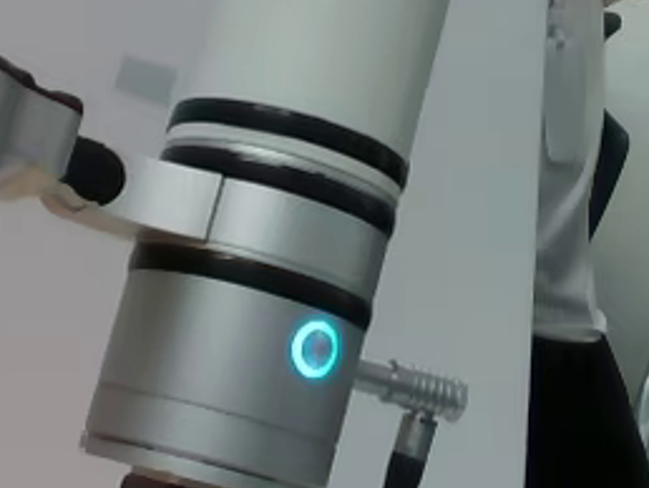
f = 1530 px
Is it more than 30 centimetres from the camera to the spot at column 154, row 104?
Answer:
Yes
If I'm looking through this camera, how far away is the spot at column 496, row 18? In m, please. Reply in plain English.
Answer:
The spot at column 496, row 18 lies at roughly 0.767 metres from the camera.
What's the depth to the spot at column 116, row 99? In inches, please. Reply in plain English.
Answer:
The spot at column 116, row 99 appears at a camera distance of 31.4 inches.
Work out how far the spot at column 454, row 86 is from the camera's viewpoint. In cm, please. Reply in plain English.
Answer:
From the lens, the spot at column 454, row 86 is about 77.2 centimetres away.
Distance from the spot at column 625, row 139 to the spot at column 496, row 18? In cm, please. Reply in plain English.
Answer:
Measured point to point, the spot at column 496, row 18 and the spot at column 625, row 139 are 168.5 centimetres apart.
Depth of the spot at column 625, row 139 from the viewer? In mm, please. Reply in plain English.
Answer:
The spot at column 625, row 139 appears at a camera distance of 2406 millimetres.
